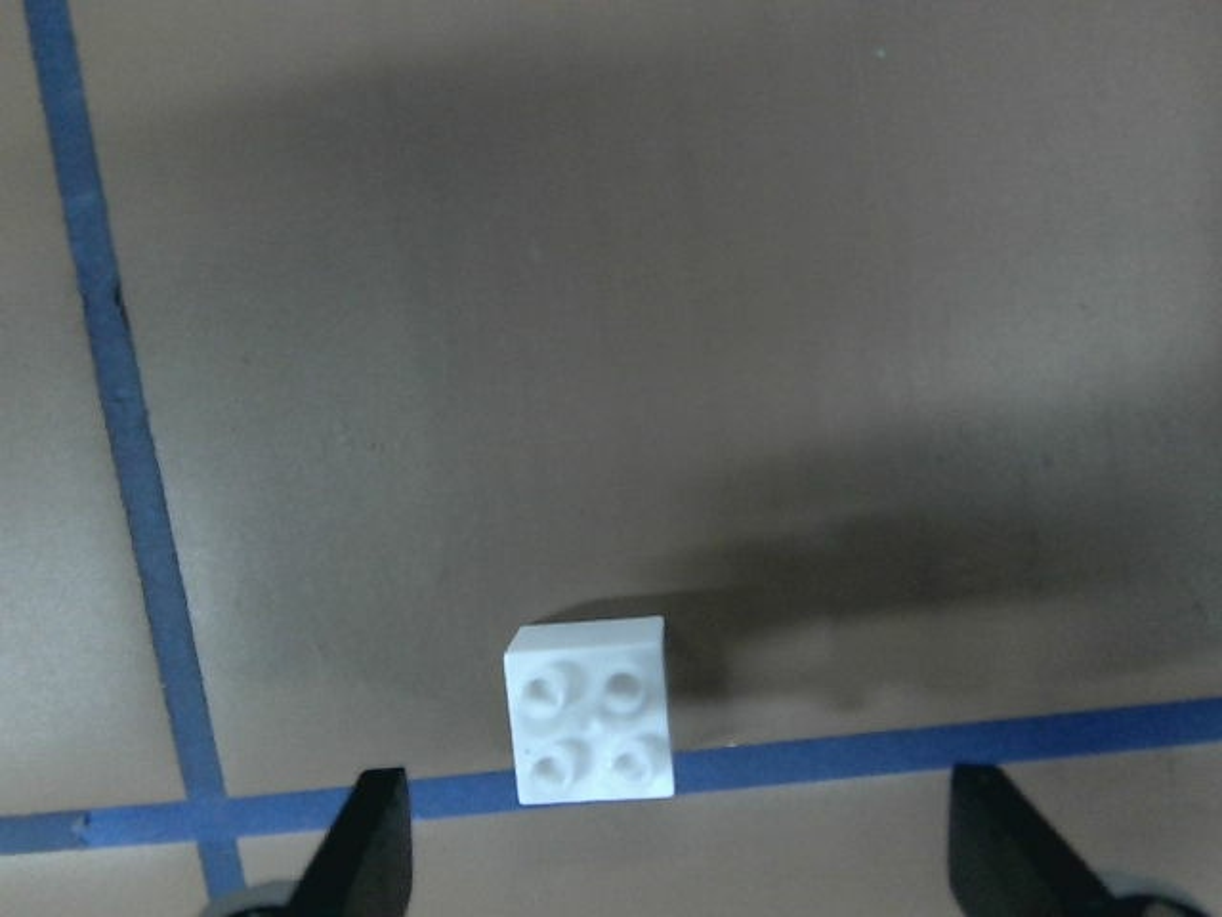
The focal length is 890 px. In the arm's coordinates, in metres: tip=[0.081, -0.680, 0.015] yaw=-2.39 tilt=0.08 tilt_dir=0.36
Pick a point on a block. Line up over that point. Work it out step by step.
Block: at (583, 682)
Spot straight below the gripper: (684, 714)
Offset right in the picture ≈ -0.020 m
Offset up in the picture ≈ 0.014 m
Picture right, in the arm's axes = (cos(yaw), sin(yaw)) = (cos(-2.39), sin(-2.39)) = (-0.731, -0.683)
Picture up, in the arm's axes = (-sin(yaw), cos(yaw)) = (0.683, -0.731)
Move = offset right × picture right + offset up × picture up = -0.020 × (-0.731, -0.683) + 0.014 × (0.683, -0.731) = (0.024, 0.003) m
Target = tip + move = (0.081, -0.680) + (0.024, 0.003) = (0.105, -0.677) m
Distance to move = √(0.024² + 0.003²) = 0.024 m
Lined up already (within 0.02 m)? 0.024 ≥ 0.02, so no
